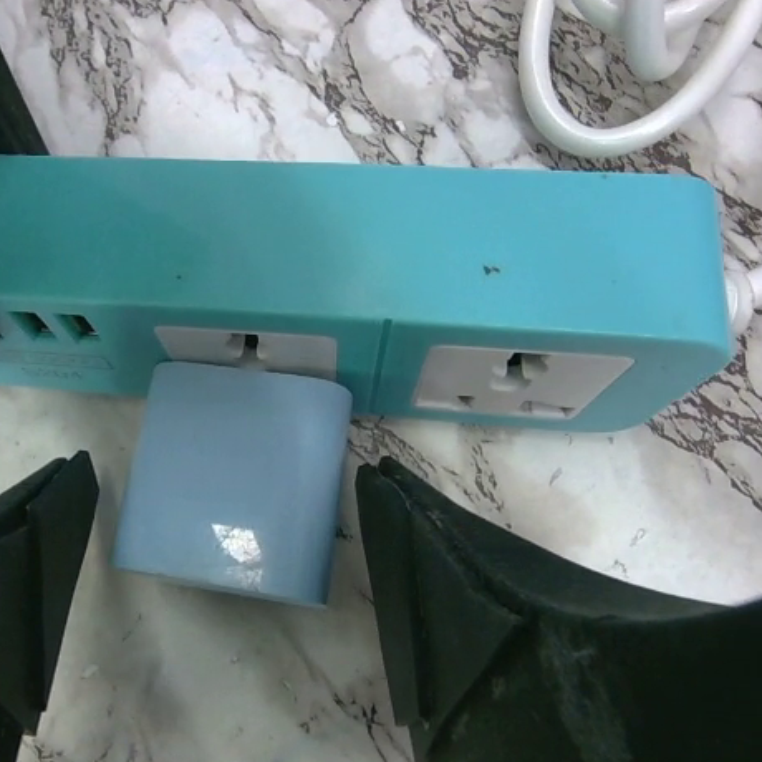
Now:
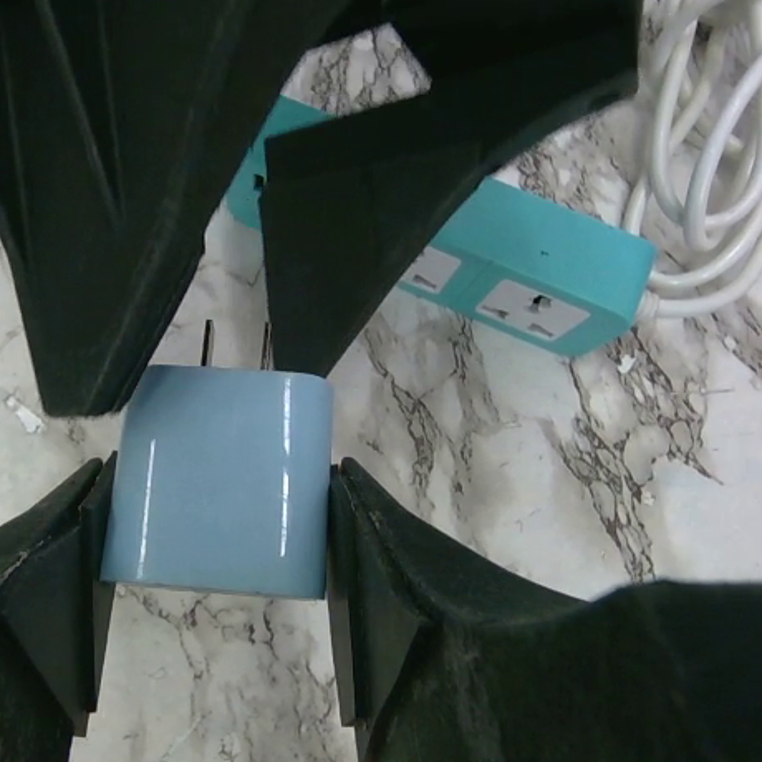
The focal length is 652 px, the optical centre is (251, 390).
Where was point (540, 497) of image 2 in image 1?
[637, 508]
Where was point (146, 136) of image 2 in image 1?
moved
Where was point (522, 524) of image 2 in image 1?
[624, 565]
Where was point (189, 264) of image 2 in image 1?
moved
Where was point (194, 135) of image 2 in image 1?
moved
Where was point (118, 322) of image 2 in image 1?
moved
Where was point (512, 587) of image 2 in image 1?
on the gripper
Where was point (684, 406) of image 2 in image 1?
out of view
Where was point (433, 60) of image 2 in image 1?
out of view
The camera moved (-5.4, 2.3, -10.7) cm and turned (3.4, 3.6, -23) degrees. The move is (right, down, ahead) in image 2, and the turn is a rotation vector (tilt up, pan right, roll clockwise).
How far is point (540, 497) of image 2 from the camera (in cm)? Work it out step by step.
Same point in image 1: (637, 508)
Lens distortion: small
Corrected for the turn = (637, 508) rotated by (-3.4, -3.6, 23) degrees = (509, 676)
Disparity in y = 676 - 497 = 179 px
Pixels from centre = 676 - 390 = 286 px
Depth = (focal length · move down - pixels from centre · move ahead) / disparity = (652 · 2.3 - 286 · (-10.7)) / 179 = (1499.6 - (-3060.2)) / 179 = 4559.8 / 179 = 25.5 cm
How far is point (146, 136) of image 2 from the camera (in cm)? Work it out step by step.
Same point in image 1: it moved, so can't triangulate
Depth by eye ≈ 9.4 cm
